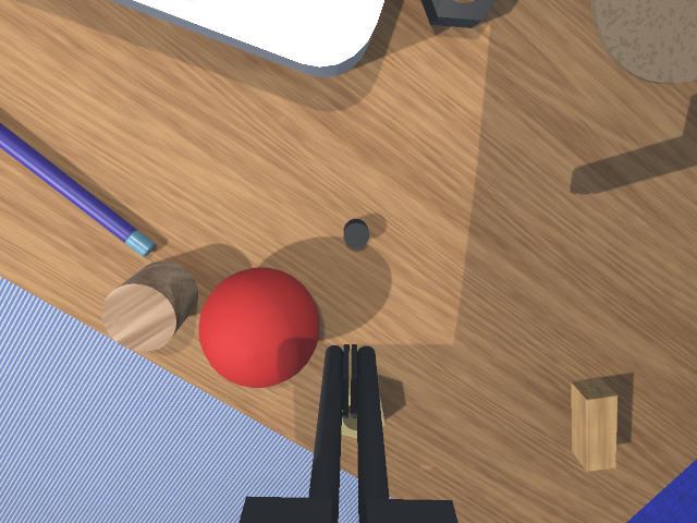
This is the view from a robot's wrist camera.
Can you tell if the pen at [74, 192] is more than 50 centimeters away from the camera?
no
closer one? the point at [457, 366] / the cylinder at [149, 306]
the cylinder at [149, 306]
Tell me how far into the scene the block at [594, 424] sits, measured from the camera.
29.6 centimeters
What's the z-distance of the point at [54, 429] from the camera?
139.3 centimeters
The cap at [355, 233]: less than 10 centimeters from camera?
no
Does the gap between the lens and the point at [621, 65] exceed 20 centimeters?
yes
Compare the point at [684, 364] with the ball at [258, 327]: which one is closer to the camera?
the ball at [258, 327]
